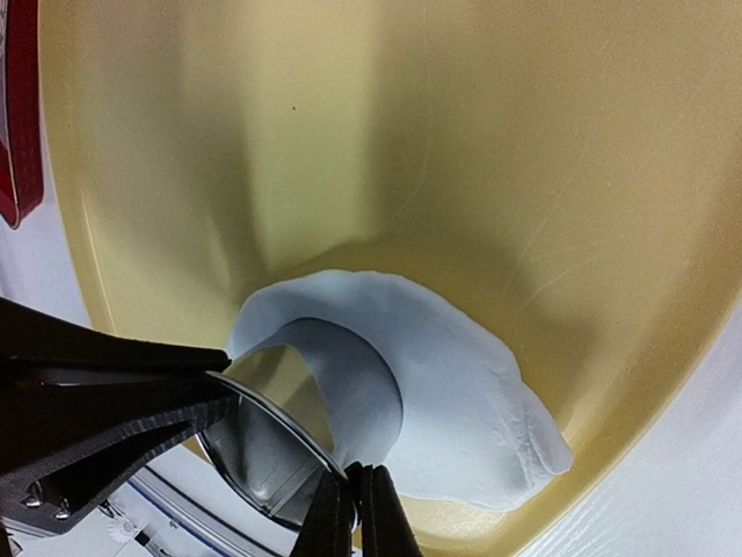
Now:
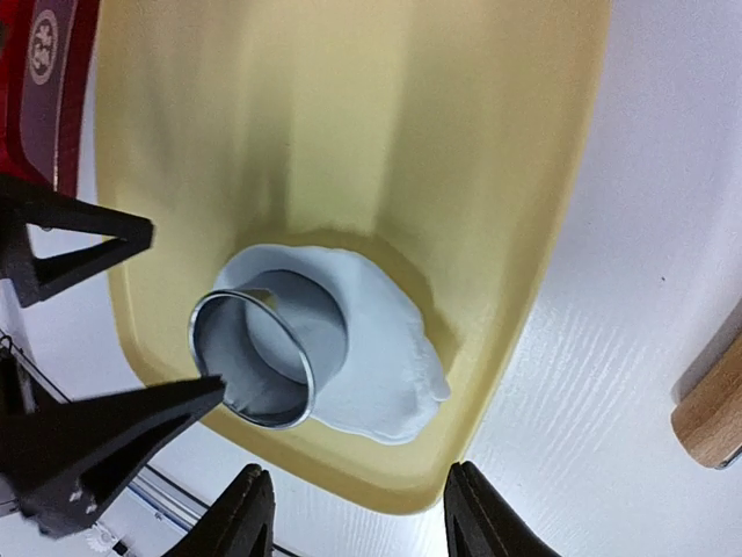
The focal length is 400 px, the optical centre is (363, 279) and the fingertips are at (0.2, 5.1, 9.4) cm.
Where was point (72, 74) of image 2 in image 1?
[18, 60]
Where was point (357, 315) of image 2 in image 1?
[412, 365]
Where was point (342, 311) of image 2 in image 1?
[389, 364]
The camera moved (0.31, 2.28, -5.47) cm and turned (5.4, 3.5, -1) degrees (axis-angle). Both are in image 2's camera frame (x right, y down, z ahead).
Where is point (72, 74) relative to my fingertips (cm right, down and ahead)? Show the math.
Same point in image 1: (18, 60)
Lens distortion: too large to triangulate
Depth by eye ≈ 17.1 cm
Right of the camera ≈ -17.2 cm
Down from the camera ≈ -12.1 cm
From the fingertips = (right, down, depth) - fingertips = (-17.2, -12.1, 17.1) - (0.2, 5.1, 9.4) = (-17.4, -17.2, 7.7) cm
Between the fingers? no
